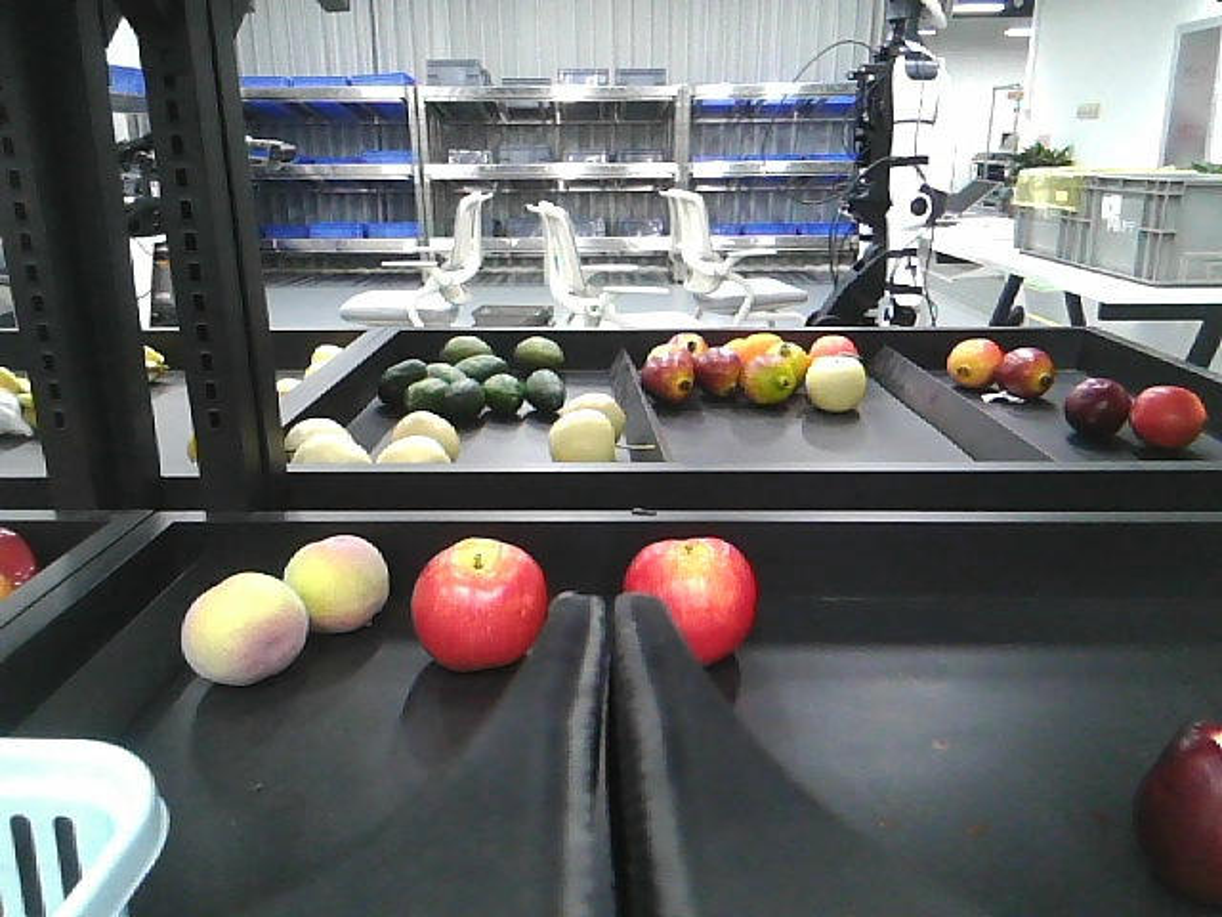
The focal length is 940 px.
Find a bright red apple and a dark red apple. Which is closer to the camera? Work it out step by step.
Bright red apple: pixel (669, 373), depth ≈ 134.5 cm
Dark red apple: pixel (1169, 415), depth ≈ 111.9 cm
Compare the depths: 111.9 < 134.5
Closer: dark red apple
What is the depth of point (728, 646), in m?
0.685
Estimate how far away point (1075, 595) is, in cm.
79.7
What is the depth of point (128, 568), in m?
0.730
